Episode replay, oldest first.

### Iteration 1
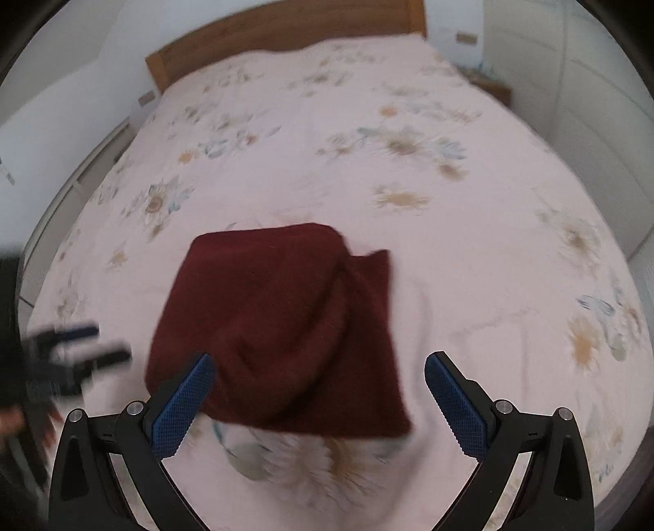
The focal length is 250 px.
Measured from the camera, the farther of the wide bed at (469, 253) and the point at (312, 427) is the wide bed at (469, 253).

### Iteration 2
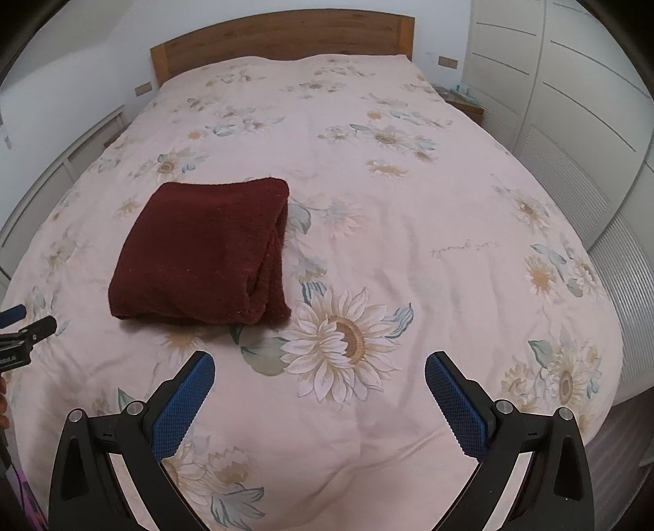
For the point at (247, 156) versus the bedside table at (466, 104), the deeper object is the bedside table at (466, 104).
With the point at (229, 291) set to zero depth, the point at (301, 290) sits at 0.07m.
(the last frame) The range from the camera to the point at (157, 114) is 0.86m.
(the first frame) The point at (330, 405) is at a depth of 0.22m.
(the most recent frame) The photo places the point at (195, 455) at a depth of 0.20m.
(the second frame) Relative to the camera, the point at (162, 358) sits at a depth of 0.26m.
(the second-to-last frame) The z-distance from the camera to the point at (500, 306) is 0.24m.
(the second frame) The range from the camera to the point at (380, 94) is 0.82m.
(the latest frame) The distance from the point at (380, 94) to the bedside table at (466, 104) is 0.99m.
